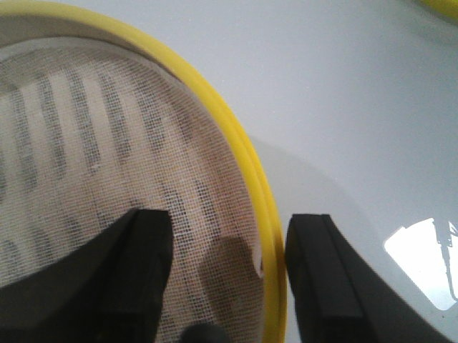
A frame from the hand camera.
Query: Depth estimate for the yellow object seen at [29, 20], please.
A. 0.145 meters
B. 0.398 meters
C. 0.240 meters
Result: A.
